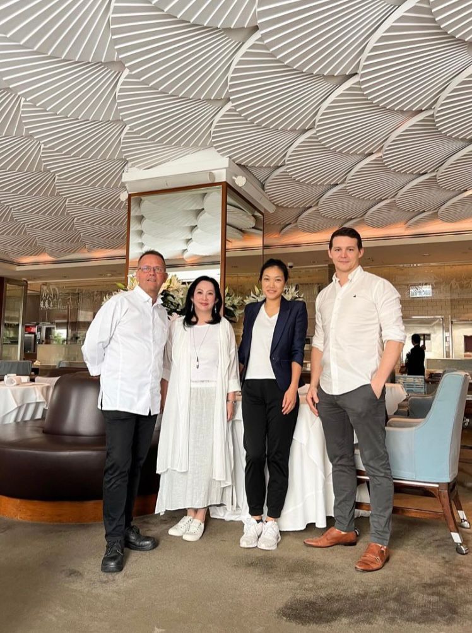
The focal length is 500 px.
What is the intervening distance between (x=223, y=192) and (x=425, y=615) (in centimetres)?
423

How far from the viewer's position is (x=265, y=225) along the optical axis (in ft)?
26.4

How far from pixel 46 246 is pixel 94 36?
710 cm

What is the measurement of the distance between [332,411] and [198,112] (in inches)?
114

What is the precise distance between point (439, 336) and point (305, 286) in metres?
3.30

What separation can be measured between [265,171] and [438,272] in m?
7.24

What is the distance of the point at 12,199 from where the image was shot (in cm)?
690

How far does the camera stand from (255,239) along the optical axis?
6270mm

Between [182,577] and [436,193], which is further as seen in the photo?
[436,193]

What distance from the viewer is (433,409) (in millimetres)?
2912

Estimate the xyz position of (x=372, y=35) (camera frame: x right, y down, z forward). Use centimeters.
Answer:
(89, -183, 322)

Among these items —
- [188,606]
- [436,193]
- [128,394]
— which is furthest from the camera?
[436,193]

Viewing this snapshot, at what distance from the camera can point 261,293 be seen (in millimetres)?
4699

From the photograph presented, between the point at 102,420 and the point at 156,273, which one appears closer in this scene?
the point at 156,273

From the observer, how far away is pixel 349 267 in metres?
2.77

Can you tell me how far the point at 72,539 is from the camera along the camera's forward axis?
9.48ft

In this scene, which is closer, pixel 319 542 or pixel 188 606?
pixel 188 606

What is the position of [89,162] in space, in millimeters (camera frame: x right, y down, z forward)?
(-1640, -1722, 5543)

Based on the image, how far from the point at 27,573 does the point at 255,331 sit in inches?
68.7

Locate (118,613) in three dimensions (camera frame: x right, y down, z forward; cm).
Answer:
(-48, 121, 201)

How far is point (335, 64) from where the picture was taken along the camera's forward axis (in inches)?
138

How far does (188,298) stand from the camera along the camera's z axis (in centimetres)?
312

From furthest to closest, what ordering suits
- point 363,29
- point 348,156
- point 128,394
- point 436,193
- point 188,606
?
1. point 436,193
2. point 348,156
3. point 363,29
4. point 128,394
5. point 188,606
